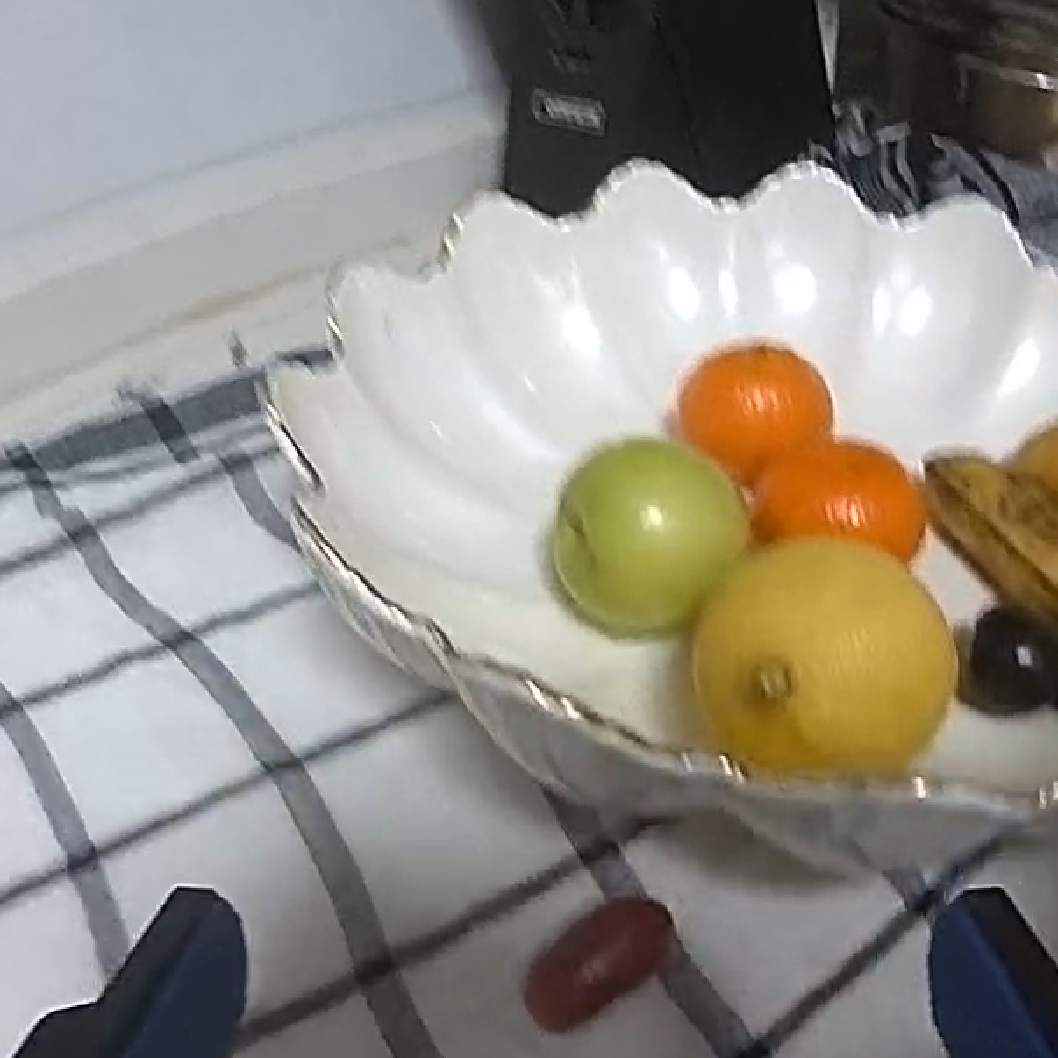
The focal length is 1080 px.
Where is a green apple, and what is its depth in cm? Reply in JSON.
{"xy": [651, 529], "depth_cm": 25.0}
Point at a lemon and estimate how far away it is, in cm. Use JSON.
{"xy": [827, 664], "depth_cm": 19.3}
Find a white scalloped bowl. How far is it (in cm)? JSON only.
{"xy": [467, 386], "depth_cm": 32.8}
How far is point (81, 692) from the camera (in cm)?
27.3
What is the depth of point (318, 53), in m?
0.433
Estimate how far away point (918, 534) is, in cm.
27.4
